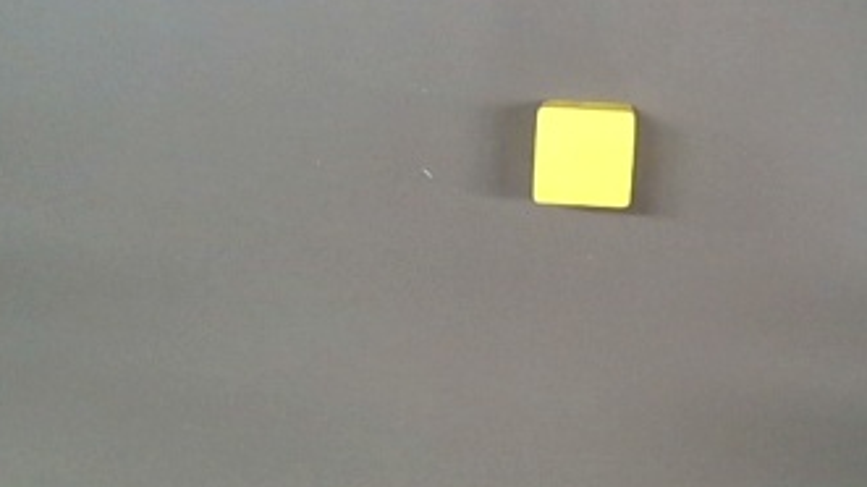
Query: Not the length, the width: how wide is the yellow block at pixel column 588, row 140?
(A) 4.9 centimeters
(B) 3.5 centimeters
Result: (A)
